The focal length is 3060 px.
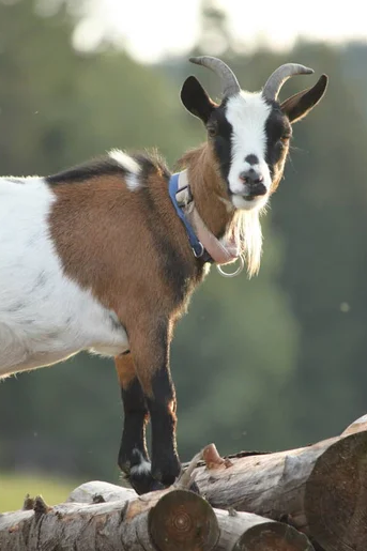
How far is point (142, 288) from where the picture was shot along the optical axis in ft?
57.8

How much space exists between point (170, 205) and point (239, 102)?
0.81m

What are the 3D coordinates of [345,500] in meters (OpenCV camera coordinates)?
(0.79, 1.10, 15.05)

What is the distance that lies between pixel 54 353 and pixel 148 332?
66cm

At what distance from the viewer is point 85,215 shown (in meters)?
18.0

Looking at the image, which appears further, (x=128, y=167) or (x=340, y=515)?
(x=128, y=167)

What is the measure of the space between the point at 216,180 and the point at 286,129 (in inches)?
19.8

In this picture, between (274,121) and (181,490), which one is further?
(274,121)

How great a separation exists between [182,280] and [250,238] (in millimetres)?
855

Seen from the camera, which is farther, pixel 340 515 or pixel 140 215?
pixel 140 215

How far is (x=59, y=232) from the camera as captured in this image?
58.6 ft

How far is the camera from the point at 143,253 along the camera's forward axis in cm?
1773

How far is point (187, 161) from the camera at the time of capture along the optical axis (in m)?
18.9

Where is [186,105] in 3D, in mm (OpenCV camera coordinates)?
(19, -1002, 18028)

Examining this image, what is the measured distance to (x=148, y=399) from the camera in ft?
57.4

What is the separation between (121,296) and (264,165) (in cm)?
113

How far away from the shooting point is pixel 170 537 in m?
14.9

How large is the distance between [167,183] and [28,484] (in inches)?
2330

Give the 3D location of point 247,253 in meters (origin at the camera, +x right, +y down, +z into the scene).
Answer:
(0.39, -0.14, 18.73)

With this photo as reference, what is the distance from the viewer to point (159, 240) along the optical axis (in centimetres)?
1786

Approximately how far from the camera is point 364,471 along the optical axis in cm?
1503
